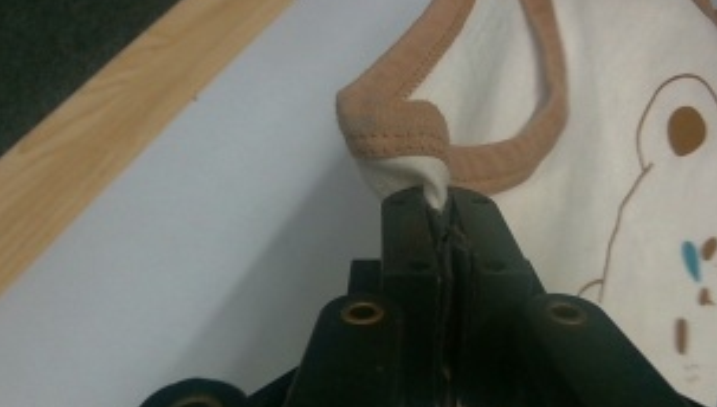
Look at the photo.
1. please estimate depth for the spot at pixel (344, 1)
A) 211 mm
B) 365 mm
B
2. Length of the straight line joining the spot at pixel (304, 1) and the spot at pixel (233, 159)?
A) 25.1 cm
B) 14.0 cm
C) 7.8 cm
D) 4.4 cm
B
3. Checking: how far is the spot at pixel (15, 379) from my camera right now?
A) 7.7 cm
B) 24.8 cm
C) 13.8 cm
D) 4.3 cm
B
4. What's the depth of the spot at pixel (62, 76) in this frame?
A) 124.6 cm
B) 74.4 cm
A
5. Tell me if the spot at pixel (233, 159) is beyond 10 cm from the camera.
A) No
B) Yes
B
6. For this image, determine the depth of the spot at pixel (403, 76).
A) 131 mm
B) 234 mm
A
